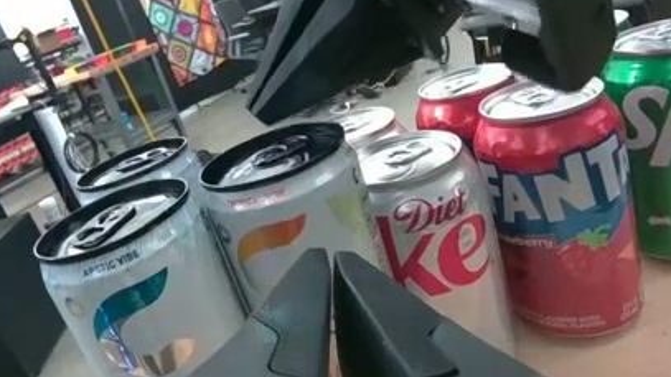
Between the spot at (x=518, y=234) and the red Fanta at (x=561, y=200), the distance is 3 cm.
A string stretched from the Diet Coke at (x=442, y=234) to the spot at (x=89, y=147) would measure 354 cm.
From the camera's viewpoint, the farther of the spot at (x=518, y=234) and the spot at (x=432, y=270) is the spot at (x=518, y=234).
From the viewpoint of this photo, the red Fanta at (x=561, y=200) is 24 cm away.
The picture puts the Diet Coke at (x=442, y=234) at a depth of 22 cm.
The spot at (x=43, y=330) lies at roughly 228 cm from the camera.
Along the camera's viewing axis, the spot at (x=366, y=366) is 8 cm out.
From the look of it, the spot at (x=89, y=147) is 334 cm from the camera.
